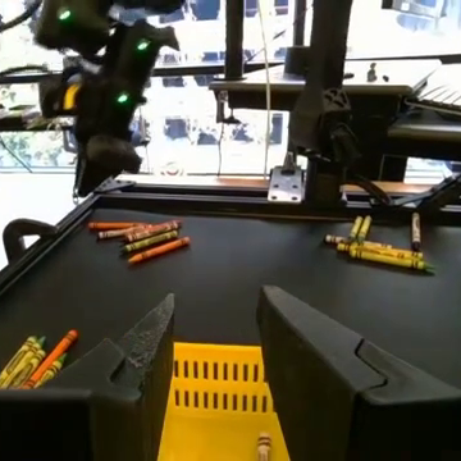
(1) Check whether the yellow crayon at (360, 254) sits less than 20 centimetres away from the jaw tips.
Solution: No
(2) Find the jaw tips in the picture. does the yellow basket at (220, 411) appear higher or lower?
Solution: Lower
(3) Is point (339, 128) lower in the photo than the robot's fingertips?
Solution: No
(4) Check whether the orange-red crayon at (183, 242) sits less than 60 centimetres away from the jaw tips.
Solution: Yes
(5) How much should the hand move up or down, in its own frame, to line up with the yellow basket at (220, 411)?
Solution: 17.0 centimetres down
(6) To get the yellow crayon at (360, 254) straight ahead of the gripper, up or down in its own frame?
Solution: Down
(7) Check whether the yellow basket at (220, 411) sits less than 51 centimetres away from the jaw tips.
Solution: Yes
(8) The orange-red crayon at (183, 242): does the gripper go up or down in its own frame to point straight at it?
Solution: Down
